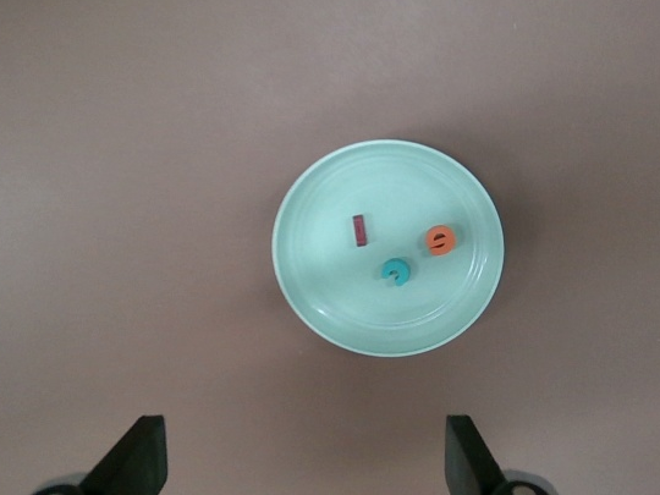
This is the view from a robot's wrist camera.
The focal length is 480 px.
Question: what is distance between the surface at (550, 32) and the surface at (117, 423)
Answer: 0.572 m

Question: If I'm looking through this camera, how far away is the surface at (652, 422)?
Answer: 0.453 m

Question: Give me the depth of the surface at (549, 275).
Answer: 0.421 m

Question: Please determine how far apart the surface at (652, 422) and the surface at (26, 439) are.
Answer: 0.677 m

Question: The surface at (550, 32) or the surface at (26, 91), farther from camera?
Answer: the surface at (26, 91)

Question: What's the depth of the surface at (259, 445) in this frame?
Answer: 0.516 m

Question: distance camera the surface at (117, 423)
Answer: 0.530 m

